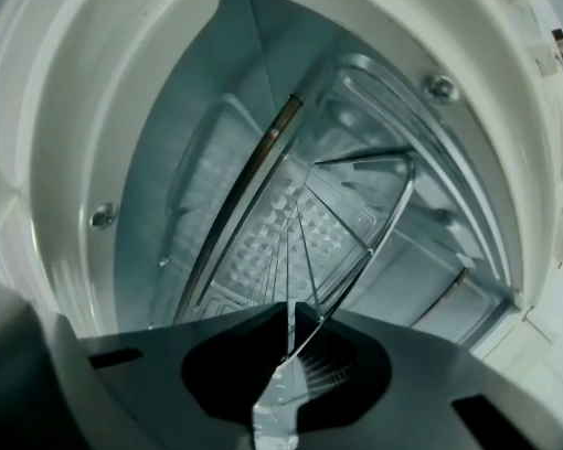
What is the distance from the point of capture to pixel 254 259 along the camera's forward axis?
1.022 ft

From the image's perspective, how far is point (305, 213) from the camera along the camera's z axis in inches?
11.04

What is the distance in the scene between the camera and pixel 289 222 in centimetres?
28.5

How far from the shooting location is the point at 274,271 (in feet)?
1.056

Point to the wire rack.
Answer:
[342,253]

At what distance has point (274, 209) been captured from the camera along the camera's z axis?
275 mm

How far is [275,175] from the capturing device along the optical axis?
0.833 feet

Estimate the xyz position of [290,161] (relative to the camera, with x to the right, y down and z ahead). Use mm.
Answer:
(14, -98, 247)

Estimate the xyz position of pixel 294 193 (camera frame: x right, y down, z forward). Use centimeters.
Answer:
(2.0, -5.1, 26.6)

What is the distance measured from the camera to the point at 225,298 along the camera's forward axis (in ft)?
1.086

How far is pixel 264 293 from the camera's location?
0.342 m
